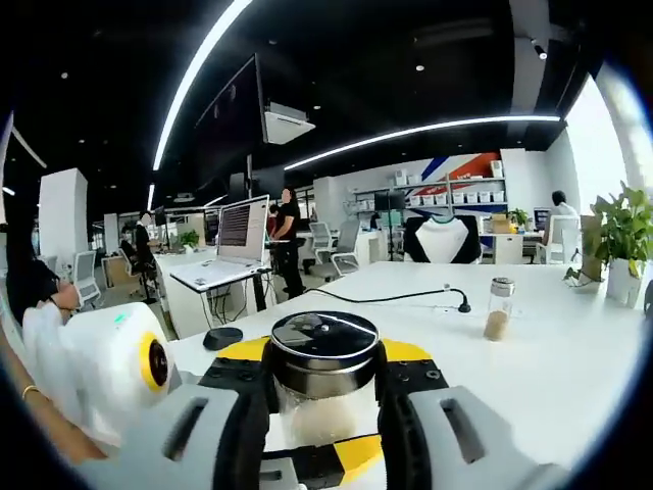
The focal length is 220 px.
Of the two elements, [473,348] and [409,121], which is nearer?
[473,348]

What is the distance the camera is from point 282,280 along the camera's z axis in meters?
2.547

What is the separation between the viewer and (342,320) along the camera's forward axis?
0.380 feet

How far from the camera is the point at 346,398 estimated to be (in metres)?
0.085

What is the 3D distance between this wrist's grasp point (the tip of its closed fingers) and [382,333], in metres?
0.355

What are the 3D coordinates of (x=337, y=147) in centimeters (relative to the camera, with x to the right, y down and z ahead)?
(27.7, -201.6, 416.6)

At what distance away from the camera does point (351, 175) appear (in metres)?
6.029

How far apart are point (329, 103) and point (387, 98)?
2.962 feet

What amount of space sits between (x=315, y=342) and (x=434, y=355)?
1.096ft

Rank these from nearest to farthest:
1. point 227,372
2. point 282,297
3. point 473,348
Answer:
point 227,372
point 473,348
point 282,297

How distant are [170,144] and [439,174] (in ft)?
19.369

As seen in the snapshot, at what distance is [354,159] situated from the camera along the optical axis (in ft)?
18.135

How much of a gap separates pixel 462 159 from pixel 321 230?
148.92 inches

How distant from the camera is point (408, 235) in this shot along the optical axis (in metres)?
1.208

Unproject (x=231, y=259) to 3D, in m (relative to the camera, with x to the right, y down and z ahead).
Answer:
(-0.365, 0.062, 0.790)

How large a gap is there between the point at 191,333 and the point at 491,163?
229.62 inches

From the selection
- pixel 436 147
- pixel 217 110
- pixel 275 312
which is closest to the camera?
pixel 275 312

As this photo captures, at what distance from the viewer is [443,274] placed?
2.661 feet

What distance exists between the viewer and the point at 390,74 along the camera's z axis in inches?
79.01

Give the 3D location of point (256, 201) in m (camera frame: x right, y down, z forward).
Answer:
(-0.240, -0.152, 0.730)

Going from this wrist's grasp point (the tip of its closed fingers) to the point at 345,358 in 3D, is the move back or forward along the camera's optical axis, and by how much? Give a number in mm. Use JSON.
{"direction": "back", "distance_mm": 42}

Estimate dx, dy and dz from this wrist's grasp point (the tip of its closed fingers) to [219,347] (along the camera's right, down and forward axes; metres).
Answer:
(-0.233, 0.165, 0.254)

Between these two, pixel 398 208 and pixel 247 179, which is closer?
pixel 247 179

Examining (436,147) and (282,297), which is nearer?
(282,297)

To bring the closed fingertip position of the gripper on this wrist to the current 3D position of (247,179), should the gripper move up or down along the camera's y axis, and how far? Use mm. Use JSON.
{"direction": "up", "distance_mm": 320}

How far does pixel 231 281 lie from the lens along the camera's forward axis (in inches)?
22.74

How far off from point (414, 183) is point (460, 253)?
4405 mm
